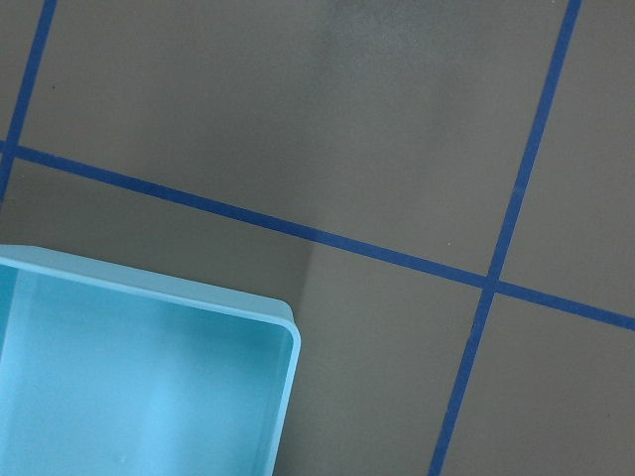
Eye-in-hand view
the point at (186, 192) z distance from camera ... 0.369 metres
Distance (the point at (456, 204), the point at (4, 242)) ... 0.367 metres
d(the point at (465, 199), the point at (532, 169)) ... 0.059 metres
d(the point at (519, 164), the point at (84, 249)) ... 0.357 metres
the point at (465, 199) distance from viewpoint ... 0.370 metres
